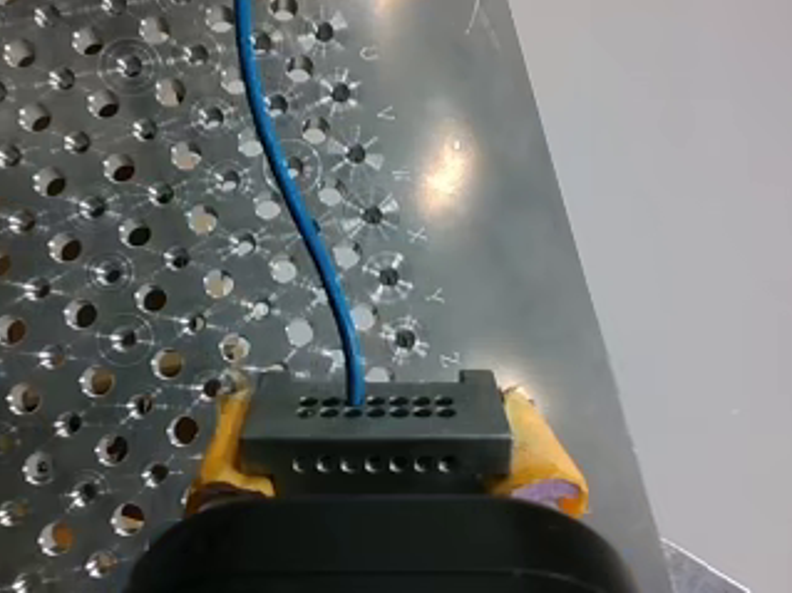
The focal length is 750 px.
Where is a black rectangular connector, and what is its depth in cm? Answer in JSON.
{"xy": [420, 442], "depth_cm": 10.9}
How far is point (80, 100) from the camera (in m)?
0.223
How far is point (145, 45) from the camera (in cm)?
22.8
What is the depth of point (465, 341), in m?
0.231
